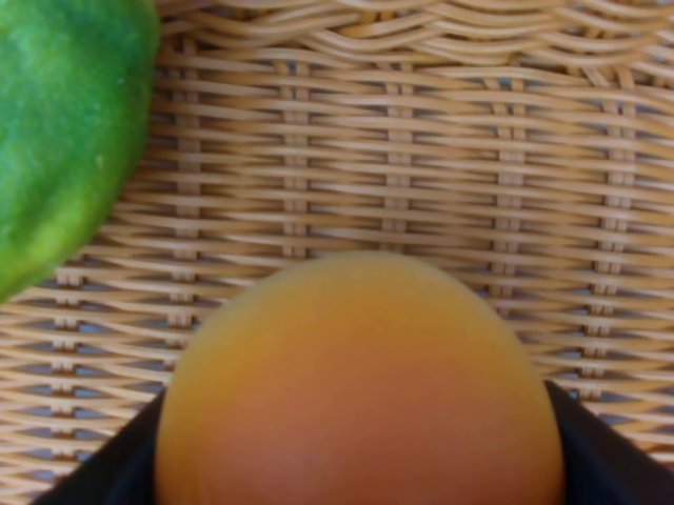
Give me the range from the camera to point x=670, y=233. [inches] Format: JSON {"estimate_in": 7.0}
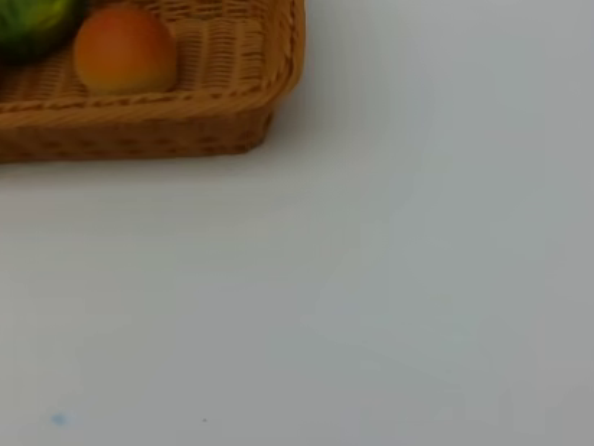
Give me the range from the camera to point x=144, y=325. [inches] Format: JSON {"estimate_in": 18.4}
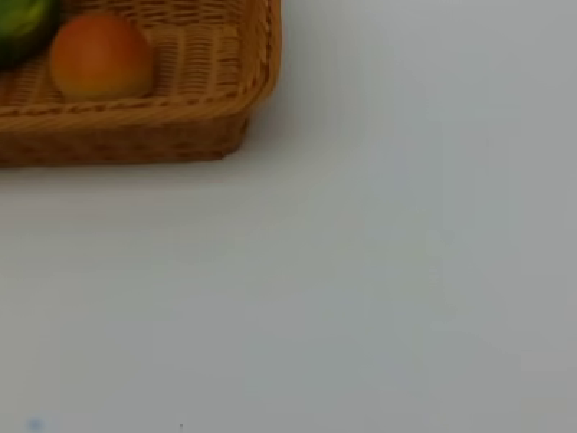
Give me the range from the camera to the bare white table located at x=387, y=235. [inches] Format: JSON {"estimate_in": 19.9}
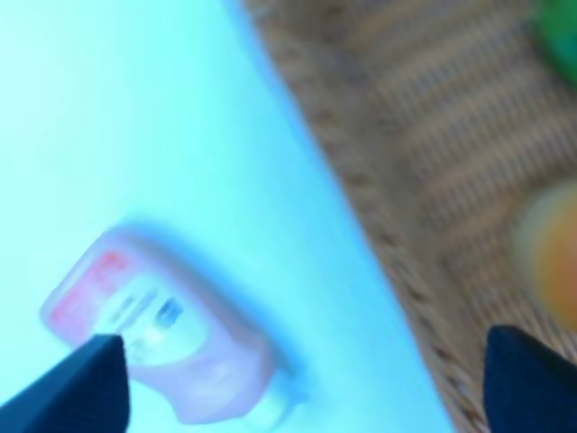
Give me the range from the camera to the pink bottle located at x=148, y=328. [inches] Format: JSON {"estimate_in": 9.2}
